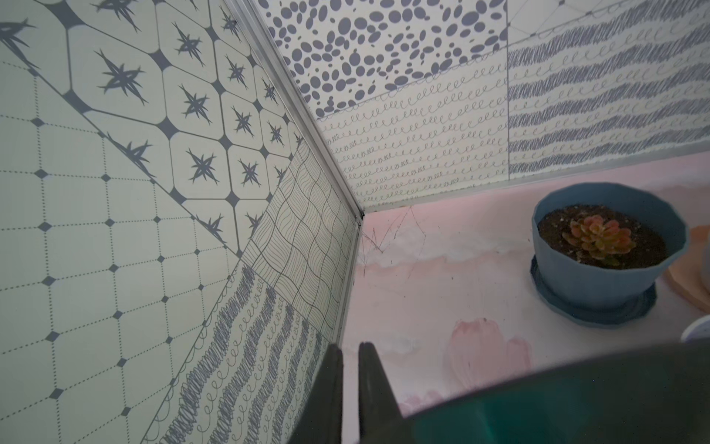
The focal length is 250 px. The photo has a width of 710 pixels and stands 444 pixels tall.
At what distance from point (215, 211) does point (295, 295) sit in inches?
7.98

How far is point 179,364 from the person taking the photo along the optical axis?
0.883 feet

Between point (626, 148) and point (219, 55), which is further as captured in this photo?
point (626, 148)

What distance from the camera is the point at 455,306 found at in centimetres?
43.8

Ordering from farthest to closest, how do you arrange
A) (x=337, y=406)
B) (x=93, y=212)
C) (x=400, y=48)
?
(x=400, y=48), (x=93, y=212), (x=337, y=406)

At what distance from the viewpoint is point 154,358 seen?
249 millimetres

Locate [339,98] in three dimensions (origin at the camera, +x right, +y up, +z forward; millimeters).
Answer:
(-23, 234, 526)

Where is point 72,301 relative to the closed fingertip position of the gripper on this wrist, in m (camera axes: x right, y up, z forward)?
(-0.228, -0.015, 0.108)

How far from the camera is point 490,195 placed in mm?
559

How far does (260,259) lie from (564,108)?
0.60 metres

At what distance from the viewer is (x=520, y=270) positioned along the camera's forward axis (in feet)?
1.41

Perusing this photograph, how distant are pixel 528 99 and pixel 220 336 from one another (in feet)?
2.04

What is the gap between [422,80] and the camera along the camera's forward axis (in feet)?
1.55

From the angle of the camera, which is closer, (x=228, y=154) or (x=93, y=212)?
(x=93, y=212)

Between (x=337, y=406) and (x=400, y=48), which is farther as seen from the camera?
(x=400, y=48)

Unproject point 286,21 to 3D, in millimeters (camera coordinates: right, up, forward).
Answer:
(-115, 328, 447)

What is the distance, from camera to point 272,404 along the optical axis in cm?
37.6

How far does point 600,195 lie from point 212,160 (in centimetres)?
54.0

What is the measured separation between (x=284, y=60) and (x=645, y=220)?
608 mm

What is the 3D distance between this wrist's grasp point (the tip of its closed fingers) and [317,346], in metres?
0.45

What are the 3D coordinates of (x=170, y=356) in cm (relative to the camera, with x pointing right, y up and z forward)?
(-19.0, -13.9, 26.3)

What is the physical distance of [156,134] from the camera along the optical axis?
28.4cm

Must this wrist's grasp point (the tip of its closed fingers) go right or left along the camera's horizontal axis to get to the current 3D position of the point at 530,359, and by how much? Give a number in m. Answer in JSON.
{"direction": "right", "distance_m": 0.254}

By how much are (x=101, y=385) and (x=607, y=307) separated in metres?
0.56

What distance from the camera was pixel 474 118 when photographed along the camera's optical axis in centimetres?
50.2

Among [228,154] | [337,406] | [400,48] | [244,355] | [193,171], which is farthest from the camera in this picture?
[400,48]

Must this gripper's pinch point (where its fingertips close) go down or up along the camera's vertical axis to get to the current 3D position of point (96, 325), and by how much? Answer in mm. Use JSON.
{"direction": "down", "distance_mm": 38}
